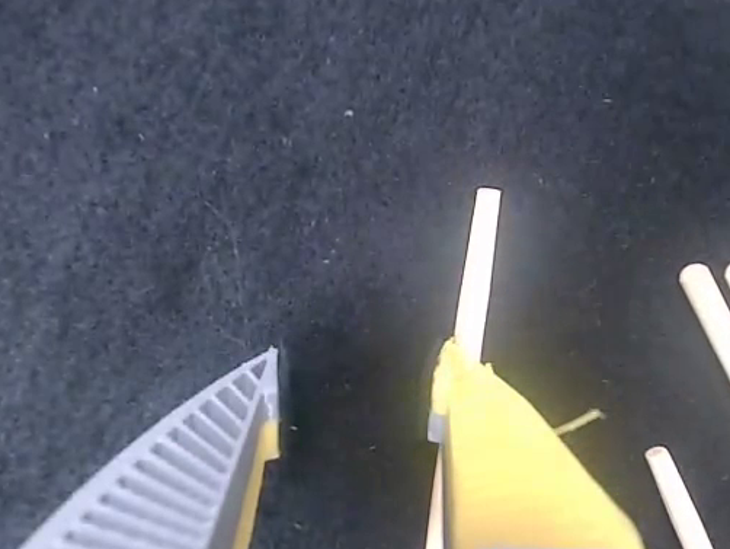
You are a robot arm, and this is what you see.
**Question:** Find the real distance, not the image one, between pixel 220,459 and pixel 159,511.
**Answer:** 0.5 inches

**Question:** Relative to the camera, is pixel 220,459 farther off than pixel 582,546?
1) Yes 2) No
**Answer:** 1)

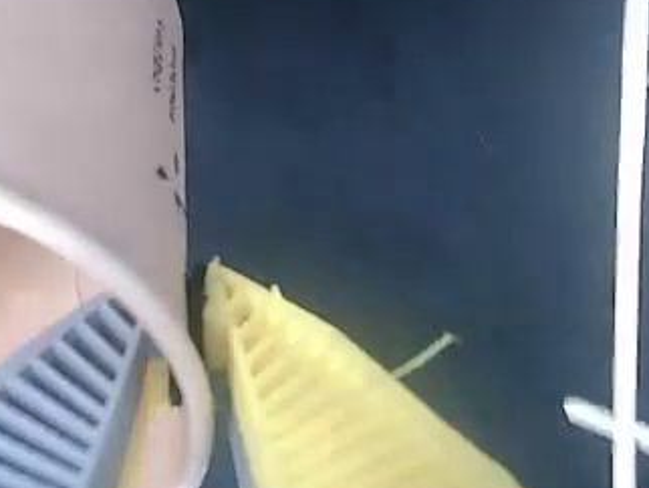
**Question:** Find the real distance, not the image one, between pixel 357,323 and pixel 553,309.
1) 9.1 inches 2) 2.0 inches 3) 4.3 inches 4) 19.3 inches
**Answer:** 2)

